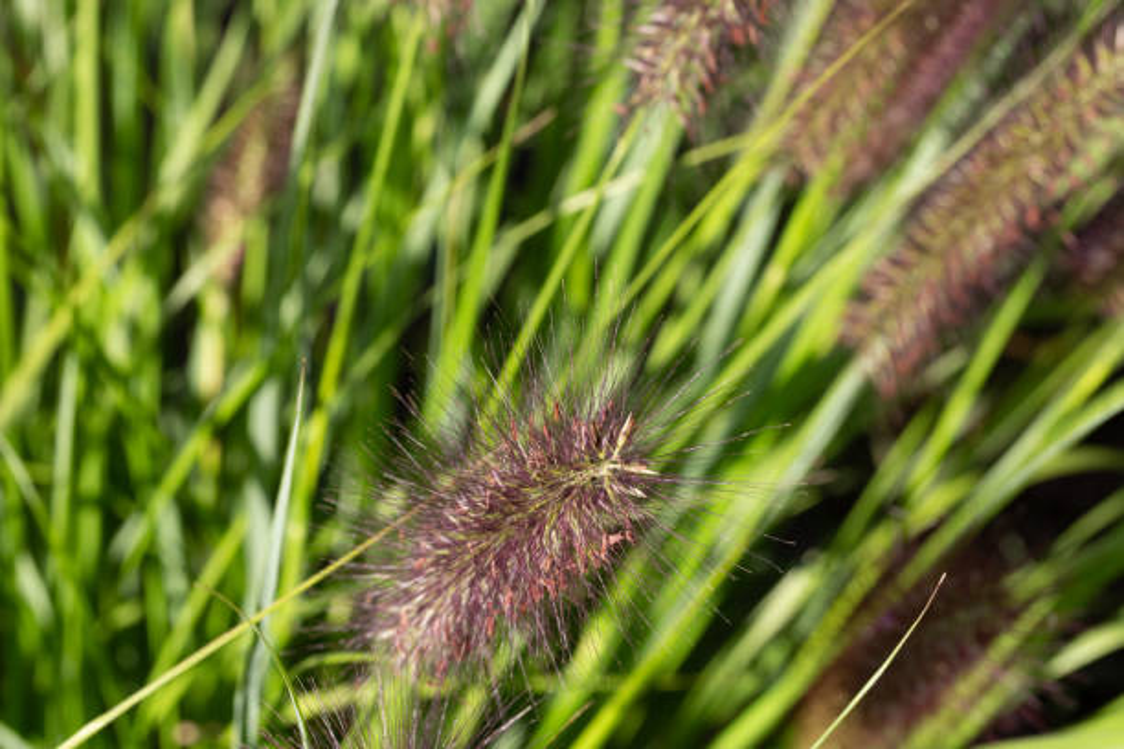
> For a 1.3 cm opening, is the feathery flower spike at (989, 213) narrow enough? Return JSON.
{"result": false}
